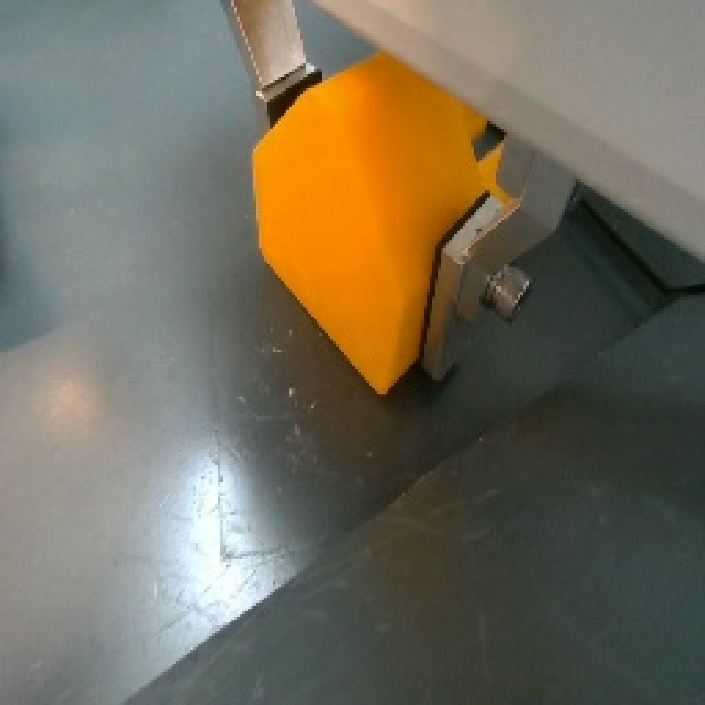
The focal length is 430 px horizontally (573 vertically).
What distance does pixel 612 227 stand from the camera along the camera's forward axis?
16.3 centimetres

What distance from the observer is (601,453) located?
0.322ft

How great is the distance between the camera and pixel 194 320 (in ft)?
0.470

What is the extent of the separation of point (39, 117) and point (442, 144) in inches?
6.83

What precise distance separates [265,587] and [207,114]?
6.18 inches

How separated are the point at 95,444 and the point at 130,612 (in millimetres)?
38

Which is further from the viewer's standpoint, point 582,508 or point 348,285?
point 348,285

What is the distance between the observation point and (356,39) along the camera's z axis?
0.231 metres

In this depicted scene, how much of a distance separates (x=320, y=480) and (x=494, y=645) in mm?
62

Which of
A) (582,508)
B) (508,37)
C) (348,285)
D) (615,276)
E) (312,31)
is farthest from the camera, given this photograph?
(312,31)

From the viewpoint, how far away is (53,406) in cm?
12.6

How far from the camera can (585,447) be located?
102 millimetres

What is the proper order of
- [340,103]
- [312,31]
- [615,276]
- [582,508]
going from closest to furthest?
[582,508] < [340,103] < [615,276] < [312,31]

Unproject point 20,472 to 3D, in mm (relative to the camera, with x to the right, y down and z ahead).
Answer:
(-89, 25, 117)

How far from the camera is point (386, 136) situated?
0.371 ft

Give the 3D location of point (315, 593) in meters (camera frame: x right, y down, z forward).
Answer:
(-0.006, 0.039, 0.093)

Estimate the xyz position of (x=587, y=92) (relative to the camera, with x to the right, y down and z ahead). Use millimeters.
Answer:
(35, -28, 61)

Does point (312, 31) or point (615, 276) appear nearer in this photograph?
point (615, 276)

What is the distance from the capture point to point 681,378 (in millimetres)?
110

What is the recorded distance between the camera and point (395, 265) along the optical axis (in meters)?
0.114

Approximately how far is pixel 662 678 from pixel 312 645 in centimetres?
5.6

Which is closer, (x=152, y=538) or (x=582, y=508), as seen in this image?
(x=582, y=508)

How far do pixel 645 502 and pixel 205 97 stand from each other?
0.664 ft
